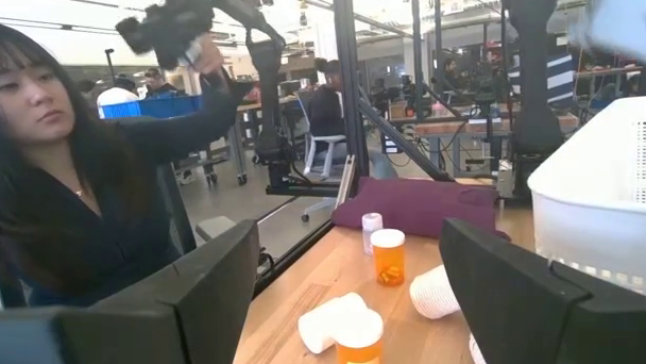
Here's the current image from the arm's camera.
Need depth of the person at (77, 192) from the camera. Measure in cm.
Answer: 54.3
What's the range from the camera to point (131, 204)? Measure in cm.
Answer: 58.8
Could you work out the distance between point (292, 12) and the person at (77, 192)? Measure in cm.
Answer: 426.5
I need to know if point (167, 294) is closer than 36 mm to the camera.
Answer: No
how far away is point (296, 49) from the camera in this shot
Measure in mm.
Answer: 4371
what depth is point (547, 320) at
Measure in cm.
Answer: 6.5
